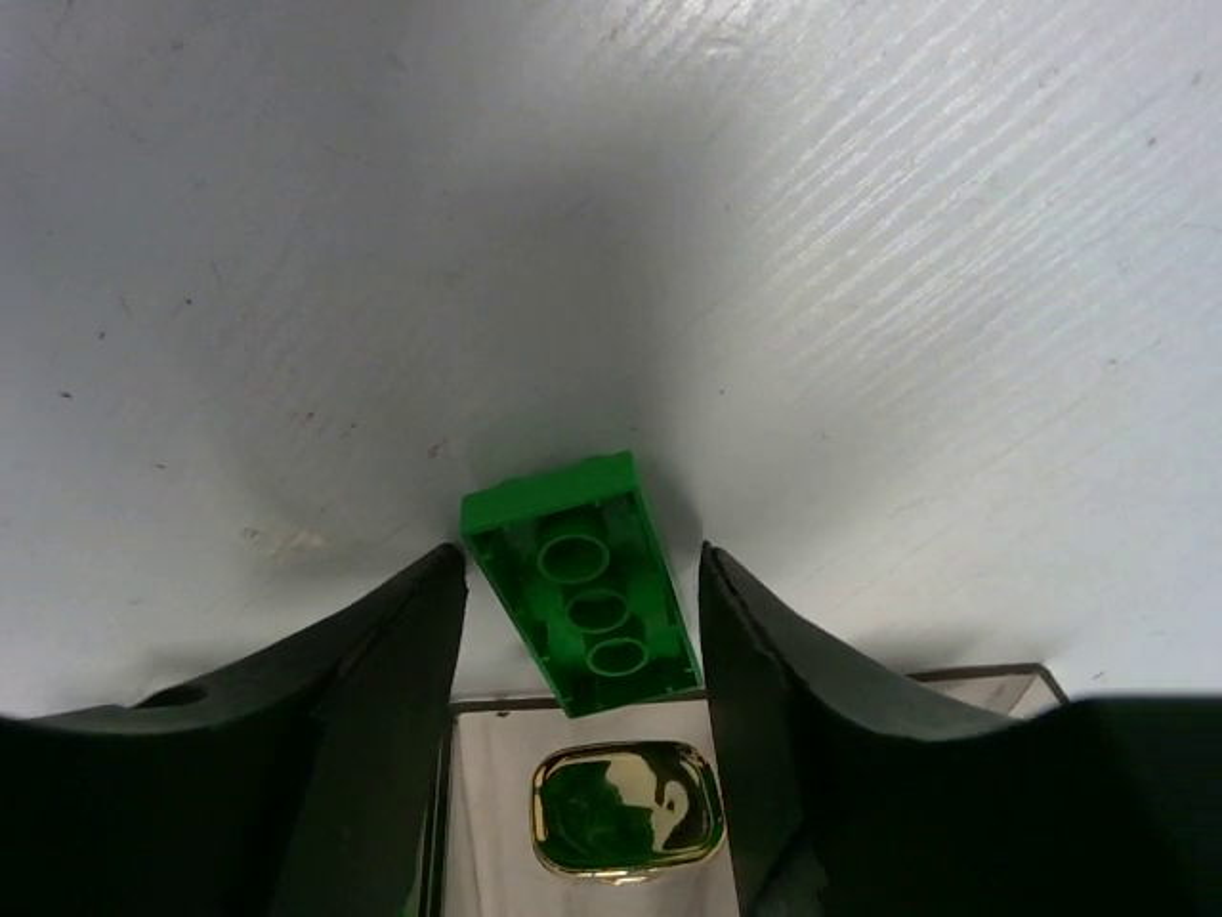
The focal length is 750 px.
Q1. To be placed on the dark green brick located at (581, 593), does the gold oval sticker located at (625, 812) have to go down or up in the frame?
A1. up

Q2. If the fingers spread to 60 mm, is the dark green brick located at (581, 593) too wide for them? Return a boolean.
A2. false

